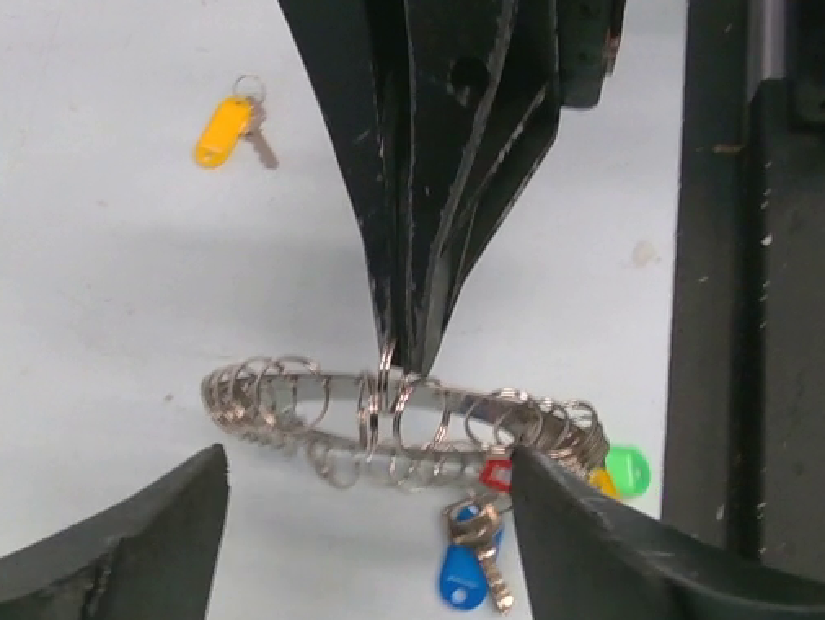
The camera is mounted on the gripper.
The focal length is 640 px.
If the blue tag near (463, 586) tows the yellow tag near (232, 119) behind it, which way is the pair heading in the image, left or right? Right
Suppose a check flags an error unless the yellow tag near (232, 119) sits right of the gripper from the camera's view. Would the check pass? No
